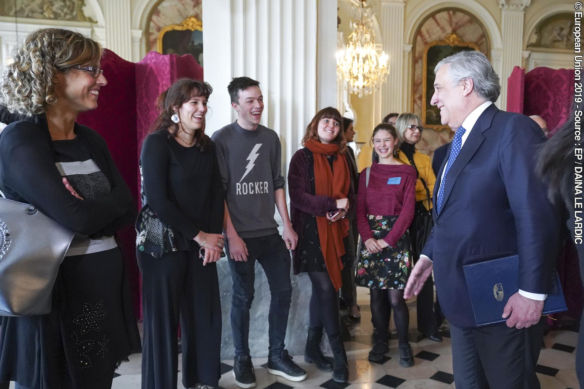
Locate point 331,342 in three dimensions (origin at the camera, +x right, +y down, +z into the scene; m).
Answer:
(0.24, 0.88, 2.86)

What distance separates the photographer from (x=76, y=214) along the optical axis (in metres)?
1.52

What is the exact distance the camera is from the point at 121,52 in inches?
327

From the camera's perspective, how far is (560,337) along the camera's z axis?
3547mm

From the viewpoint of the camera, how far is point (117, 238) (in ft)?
5.96

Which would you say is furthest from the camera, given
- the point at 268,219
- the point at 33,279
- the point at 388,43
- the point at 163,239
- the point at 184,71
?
the point at 388,43

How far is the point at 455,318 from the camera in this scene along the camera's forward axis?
1.70 m

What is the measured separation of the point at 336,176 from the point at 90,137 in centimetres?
161

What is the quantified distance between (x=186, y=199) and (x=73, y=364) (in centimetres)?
96

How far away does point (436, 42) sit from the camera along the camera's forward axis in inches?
387

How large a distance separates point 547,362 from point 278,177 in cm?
211

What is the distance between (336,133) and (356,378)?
1495 mm

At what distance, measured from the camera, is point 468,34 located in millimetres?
9906

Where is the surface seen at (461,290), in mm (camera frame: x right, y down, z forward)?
(588, 332, 1665)

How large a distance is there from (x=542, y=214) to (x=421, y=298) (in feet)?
7.16

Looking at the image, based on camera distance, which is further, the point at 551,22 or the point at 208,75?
the point at 551,22

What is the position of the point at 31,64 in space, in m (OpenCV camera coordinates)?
(-0.82, -0.41, 1.52)

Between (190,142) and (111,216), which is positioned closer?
(111,216)

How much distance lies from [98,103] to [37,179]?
1963 mm

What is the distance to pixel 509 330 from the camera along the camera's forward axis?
5.28 feet

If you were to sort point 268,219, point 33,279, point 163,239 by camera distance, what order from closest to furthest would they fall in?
1. point 33,279
2. point 163,239
3. point 268,219

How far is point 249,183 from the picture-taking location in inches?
111

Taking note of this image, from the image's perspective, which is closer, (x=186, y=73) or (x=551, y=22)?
(x=186, y=73)
